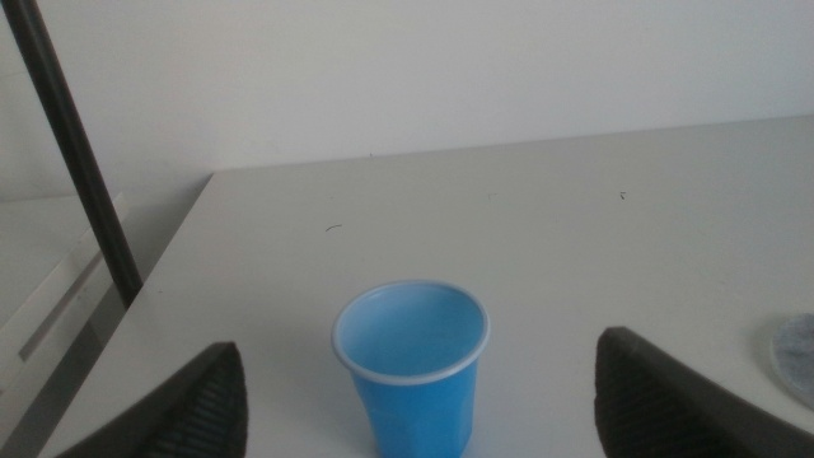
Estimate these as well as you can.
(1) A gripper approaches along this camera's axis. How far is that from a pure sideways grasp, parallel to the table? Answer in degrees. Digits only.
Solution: 30
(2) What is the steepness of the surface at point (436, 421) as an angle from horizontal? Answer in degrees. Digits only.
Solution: 82
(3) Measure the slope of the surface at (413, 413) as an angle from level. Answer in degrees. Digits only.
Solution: 83
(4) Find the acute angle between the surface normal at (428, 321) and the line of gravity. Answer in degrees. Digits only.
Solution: 82
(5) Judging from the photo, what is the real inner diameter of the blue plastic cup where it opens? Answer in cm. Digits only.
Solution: 6.5
